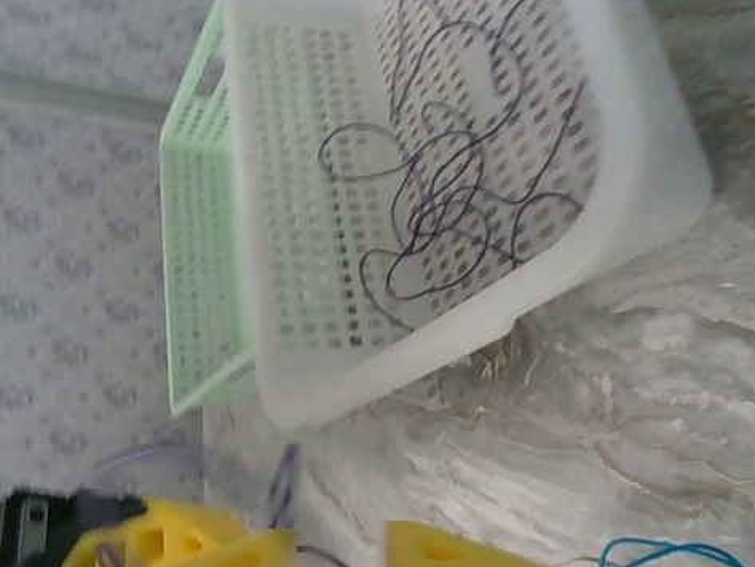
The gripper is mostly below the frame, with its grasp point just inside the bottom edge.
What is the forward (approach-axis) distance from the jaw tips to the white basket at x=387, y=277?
30.4 centimeters
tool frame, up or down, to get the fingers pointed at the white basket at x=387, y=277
down
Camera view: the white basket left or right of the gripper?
right
